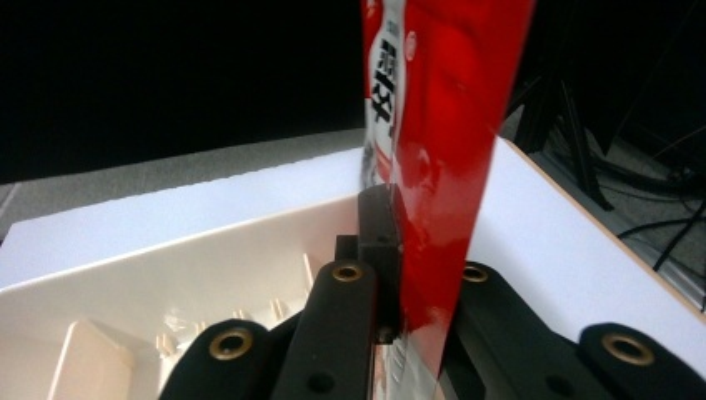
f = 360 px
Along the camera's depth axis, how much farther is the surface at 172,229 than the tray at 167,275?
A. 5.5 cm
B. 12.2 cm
B

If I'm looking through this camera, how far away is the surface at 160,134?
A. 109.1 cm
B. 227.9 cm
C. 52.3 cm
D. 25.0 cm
A

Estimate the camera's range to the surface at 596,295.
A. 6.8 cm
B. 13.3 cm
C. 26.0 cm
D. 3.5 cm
C

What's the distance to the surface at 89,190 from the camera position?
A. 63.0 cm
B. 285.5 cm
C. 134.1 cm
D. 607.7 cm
C

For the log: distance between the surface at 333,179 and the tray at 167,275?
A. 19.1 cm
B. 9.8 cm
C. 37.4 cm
A

